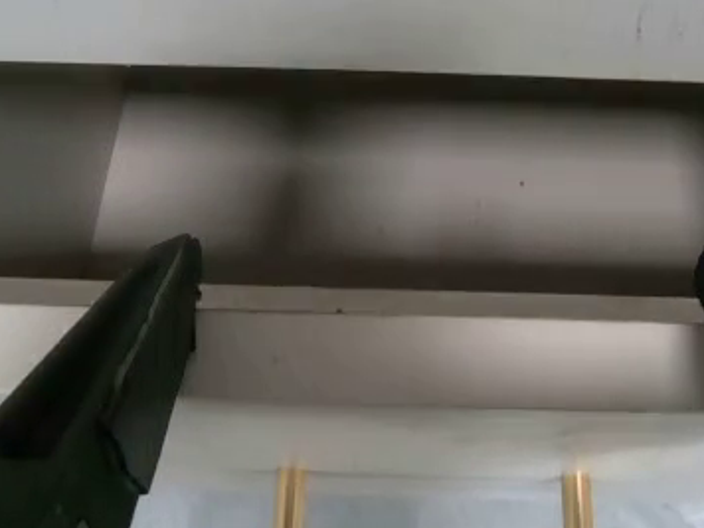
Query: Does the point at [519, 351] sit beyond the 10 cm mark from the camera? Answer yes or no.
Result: yes
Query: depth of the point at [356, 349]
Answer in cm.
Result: 14.1 cm
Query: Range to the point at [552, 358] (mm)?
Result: 137 mm
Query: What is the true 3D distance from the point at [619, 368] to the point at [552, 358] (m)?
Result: 0.015 m
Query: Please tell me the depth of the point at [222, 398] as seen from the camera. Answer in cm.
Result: 14.1 cm
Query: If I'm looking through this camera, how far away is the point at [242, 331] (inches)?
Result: 5.6 in
